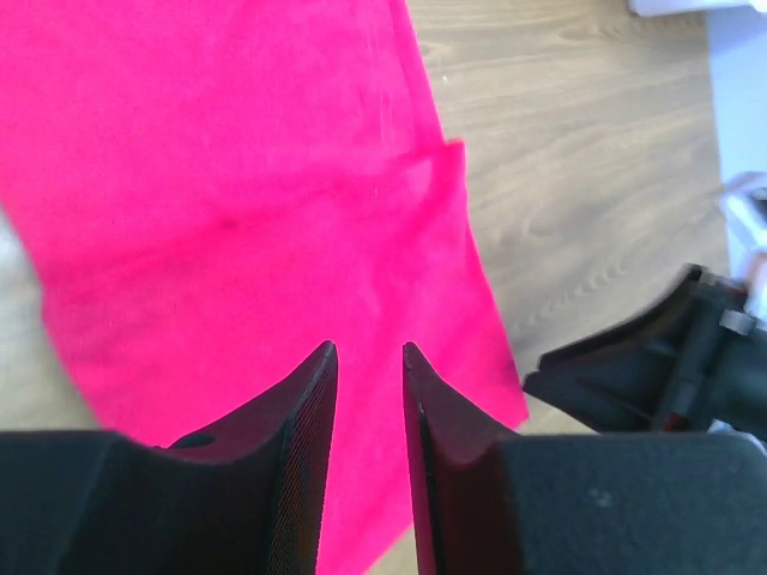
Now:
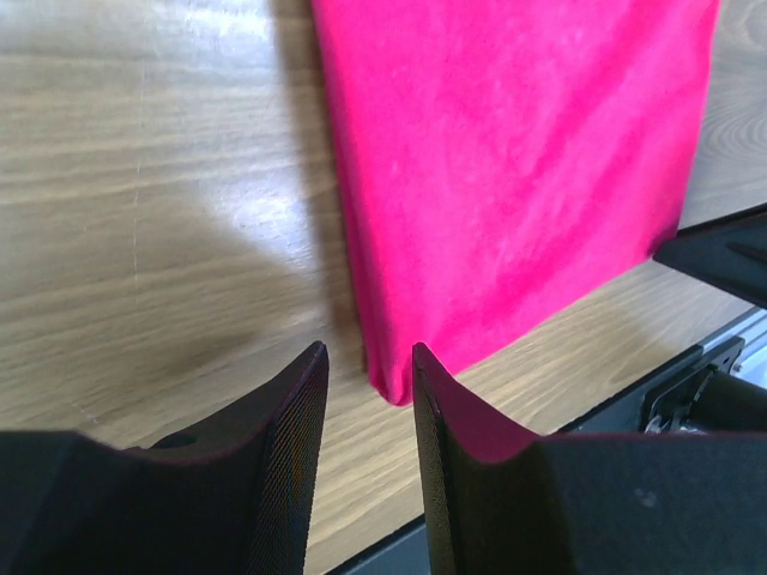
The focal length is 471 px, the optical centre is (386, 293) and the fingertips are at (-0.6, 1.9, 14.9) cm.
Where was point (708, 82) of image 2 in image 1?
[496, 301]
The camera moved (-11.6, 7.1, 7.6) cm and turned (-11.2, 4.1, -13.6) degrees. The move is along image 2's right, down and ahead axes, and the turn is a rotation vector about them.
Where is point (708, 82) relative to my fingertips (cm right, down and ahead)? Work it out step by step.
In image 1: (496, 301)
Lens distortion: small
With the camera's turn undone = (496, 301) rotated by (11.2, -4.1, 13.6) degrees = (468, 231)
Parallax in x = 468 − 708 = -240 px
Pixels from centre = 468 − 386 = 82 px
Depth = (focal length × move right − pixels from centre × move ahead) / parallax = (471 × (-11.6) − 82 × 7.6) / (-240) = (-5463.6 − 623.2) / (-240) = -6086.8 / (-240) = 25.4 cm
Right of the camera ≈ 17.7 cm
Down from the camera ≈ -11.5 cm
Offset = (right, down, depth) − fingertips = (17.7, -11.5, 25.4) − (-0.6, 1.9, 14.9) = (18.3, -13.4, 10.5) cm
Between the fingers? no
